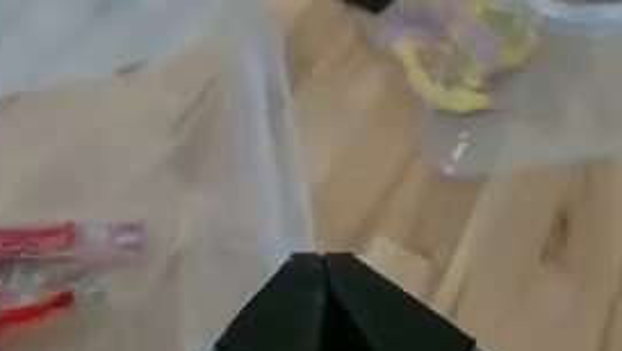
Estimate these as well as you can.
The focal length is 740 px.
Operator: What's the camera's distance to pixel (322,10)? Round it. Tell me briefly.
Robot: I'd say 54 centimetres.
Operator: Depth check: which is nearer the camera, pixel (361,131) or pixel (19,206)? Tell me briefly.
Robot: That's pixel (19,206).
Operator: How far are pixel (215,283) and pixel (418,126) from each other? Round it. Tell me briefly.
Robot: I get 18 centimetres.
